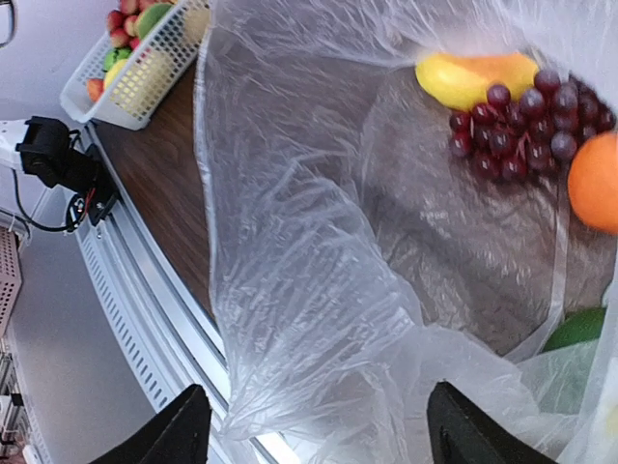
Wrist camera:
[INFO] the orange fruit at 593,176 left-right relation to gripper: Right
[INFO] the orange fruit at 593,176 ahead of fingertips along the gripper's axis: 99 mm
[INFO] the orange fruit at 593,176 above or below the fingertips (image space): Above
